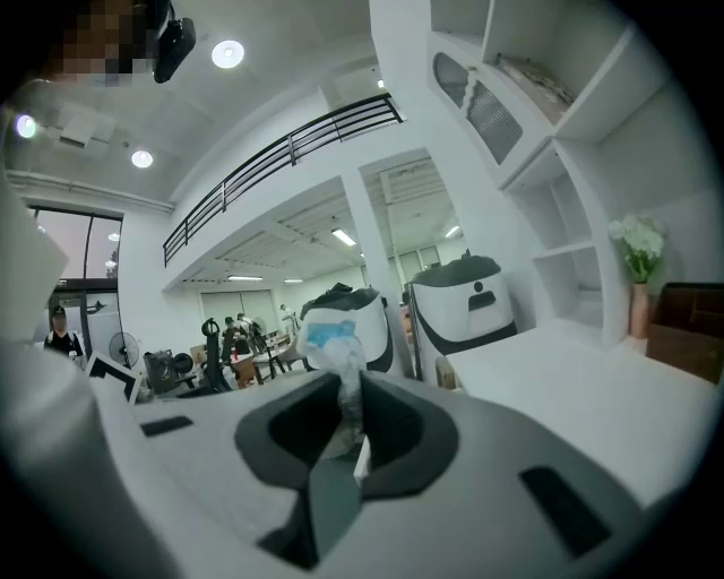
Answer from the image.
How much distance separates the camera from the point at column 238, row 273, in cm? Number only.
400.7
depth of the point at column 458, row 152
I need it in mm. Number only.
935
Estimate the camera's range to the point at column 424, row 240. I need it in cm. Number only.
515.1
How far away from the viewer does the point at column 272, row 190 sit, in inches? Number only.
73.6
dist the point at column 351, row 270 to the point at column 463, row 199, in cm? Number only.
441.6
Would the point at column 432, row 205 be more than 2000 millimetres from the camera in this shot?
yep
